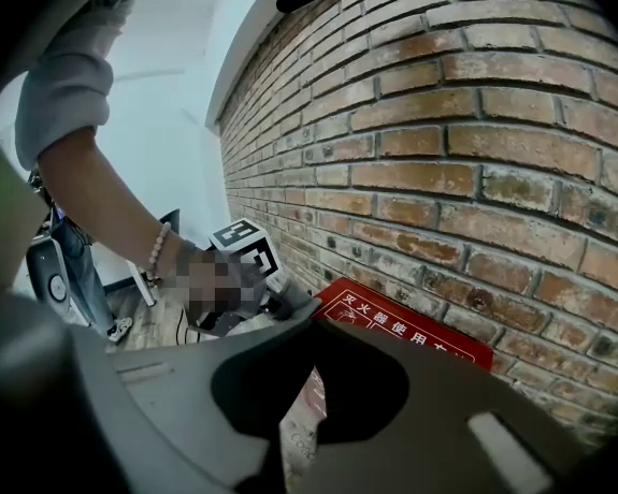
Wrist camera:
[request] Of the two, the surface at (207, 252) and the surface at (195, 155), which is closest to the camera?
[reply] The surface at (207, 252) is the nearer one.
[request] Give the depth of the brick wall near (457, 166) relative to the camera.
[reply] The brick wall near (457, 166) sits about 16.8 centimeters away.
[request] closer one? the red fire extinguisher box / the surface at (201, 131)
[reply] the red fire extinguisher box
